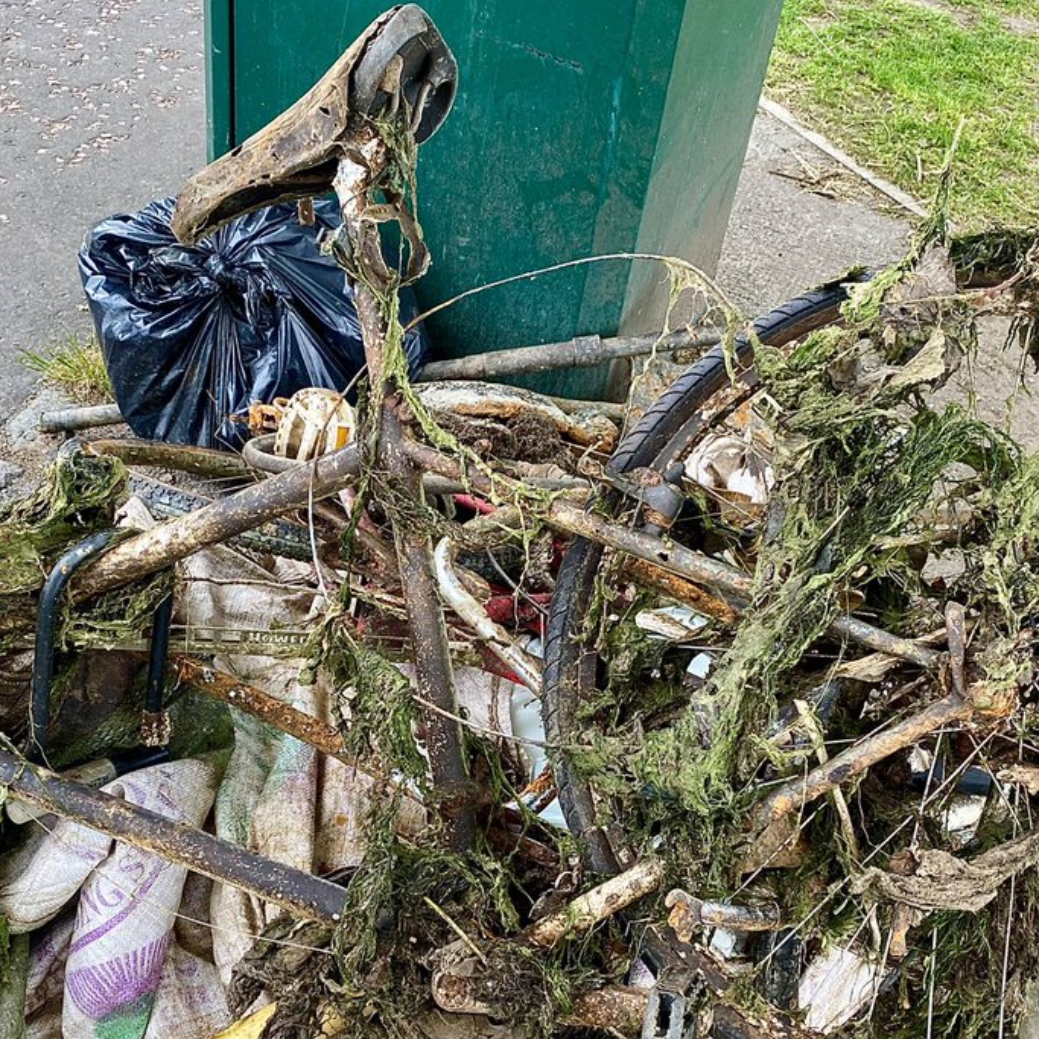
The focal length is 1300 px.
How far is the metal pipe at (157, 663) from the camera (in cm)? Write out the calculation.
Opposite edges: (161, 601), (155, 749)
True size ≈ 26.1 cm
Size in pixels = √((161 - 155)² + (749 - 601)²) = 148 px
Distance = focal length × true size / size in pixels = 1300 × 26.1 / 148 = 229.3 cm
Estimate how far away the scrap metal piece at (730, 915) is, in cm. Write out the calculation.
Opposite edges: (667, 922), (777, 910)
True size ≈ 16.8 cm
Size in pixels = √((777 - 667)² + (922 - 910)²) = 111 px
Distance = focal length × true size / size in pixels = 1300 × 16.8 / 111 = 196.8 cm
